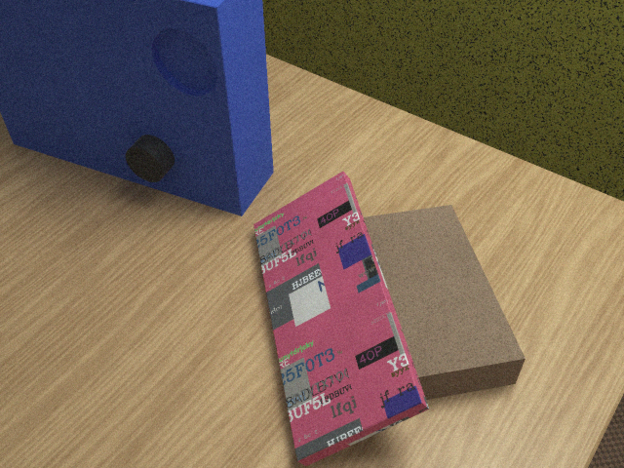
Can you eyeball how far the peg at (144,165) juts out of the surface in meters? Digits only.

0.015

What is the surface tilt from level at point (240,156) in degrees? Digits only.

90

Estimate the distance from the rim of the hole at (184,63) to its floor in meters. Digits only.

0.007

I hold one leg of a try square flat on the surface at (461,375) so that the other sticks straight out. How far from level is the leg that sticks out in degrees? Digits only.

0

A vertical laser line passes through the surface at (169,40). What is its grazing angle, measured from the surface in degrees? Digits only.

0

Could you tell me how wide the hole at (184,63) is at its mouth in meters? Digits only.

0.045

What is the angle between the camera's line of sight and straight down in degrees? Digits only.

44

